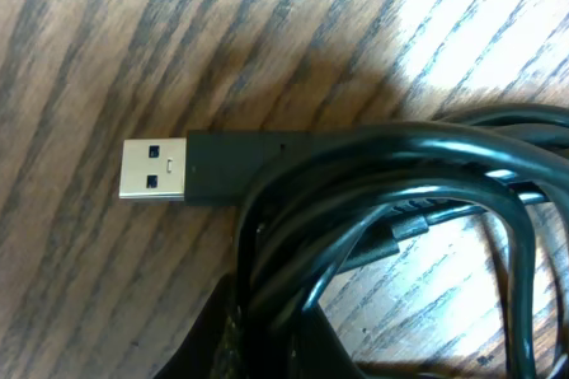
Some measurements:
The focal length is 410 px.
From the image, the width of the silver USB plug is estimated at 13 millimeters.
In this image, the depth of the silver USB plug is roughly 86 millimeters.
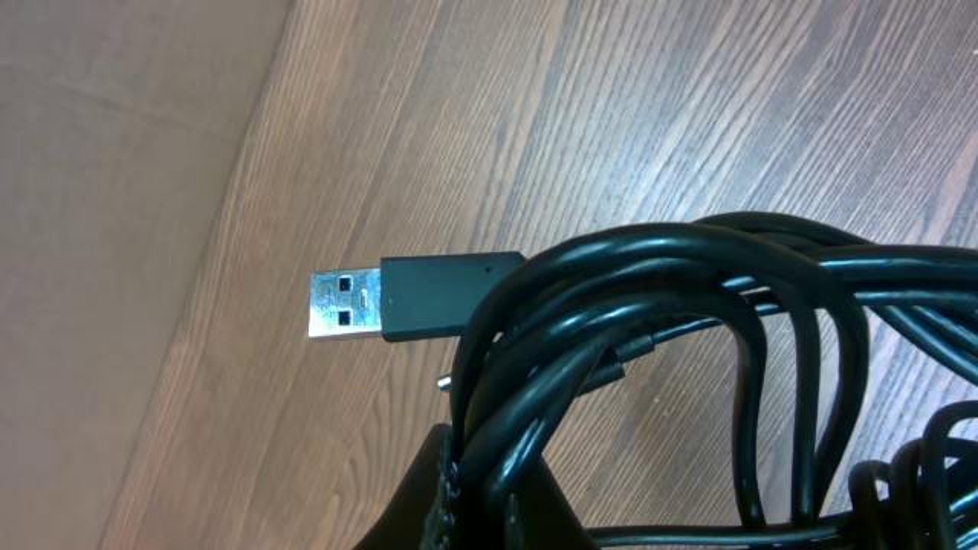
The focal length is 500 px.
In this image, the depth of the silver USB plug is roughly 83 millimeters.
